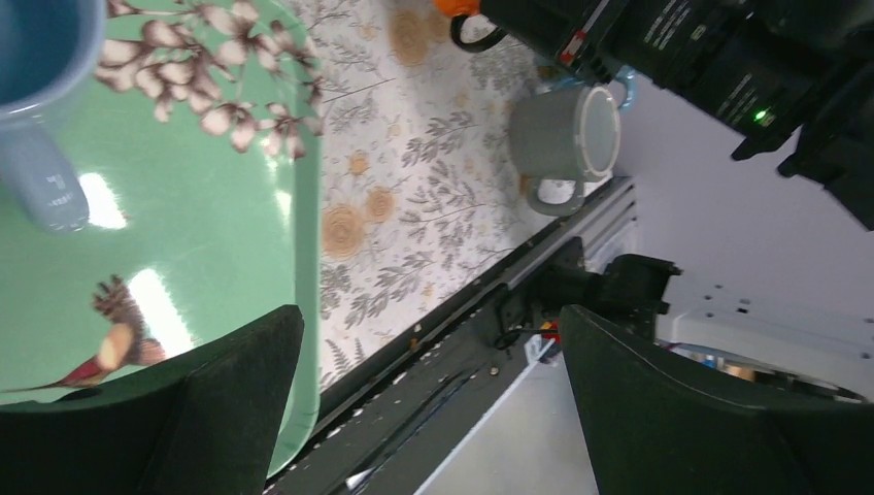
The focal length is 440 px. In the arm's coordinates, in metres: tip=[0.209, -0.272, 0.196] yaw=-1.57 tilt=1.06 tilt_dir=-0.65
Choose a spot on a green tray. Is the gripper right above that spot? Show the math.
Green tray: pixel (190, 139)
Where the gripper would land: (220, 260)
Gap right in the picture ≈ -0.014 m
Gap up in the picture ≈ 0.072 m
Picture right, in the arm's axes = (cos(yaw), sin(yaw)) = (cos(-1.57), sin(-1.57)) = (0.001, -1.000)
Picture up, in the arm's axes = (-sin(yaw), cos(yaw)) = (1.000, 0.001)
Move = gap right × picture right + gap up × picture up = -0.014 × (0.001, -1.000) + 0.072 × (1.000, 0.001) = (0.072, 0.014) m
Target = tip + move = (0.209, -0.272) + (0.072, 0.014) = (0.281, -0.258) m
Length of the move = √(0.072² + 0.014²) = 0.073 m
Lined up (within 0.02 m)? 0.073 ≥ 0.02, so no
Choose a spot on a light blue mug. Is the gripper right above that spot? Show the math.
Light blue mug: pixel (49, 28)
Where the gripper would land: (220, 260)
Gap right in the picture ≈ -0.074 m
Gap up in the picture ≈ 0.112 m
Picture right, in the arm's axes = (cos(yaw), sin(yaw)) = (cos(-1.57), sin(-1.57)) = (0.001, -1.000)
Picture up, in the arm's axes = (-sin(yaw), cos(yaw)) = (1.000, 0.001)
Move = gap right × picture right + gap up × picture up = -0.074 × (0.001, -1.000) + 0.112 × (1.000, 0.001) = (0.112, 0.074) m
Target = tip + move = (0.209, -0.272) + (0.112, 0.074) = (0.321, -0.198) m
Length of the move = √(0.112² + 0.074²) = 0.134 m
Lined up (within 0.02 m)? 0.134 ≥ 0.02, so no
